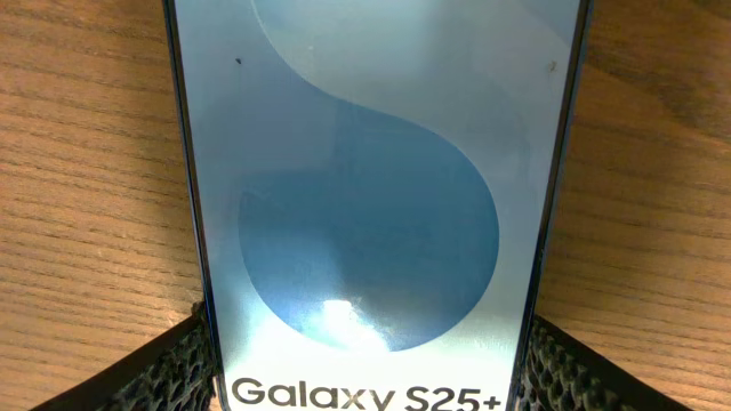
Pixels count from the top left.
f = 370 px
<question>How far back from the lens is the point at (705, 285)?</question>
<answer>Somewhere near 8.8 cm.</answer>
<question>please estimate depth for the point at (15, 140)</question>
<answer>8.0 cm from the camera.</answer>
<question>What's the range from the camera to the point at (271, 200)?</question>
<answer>It's 7.7 cm away.</answer>
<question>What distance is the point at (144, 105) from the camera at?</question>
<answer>The camera is 7.7 cm from the point at (144, 105).</answer>
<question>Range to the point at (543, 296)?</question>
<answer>The point at (543, 296) sits about 9.0 cm away.</answer>
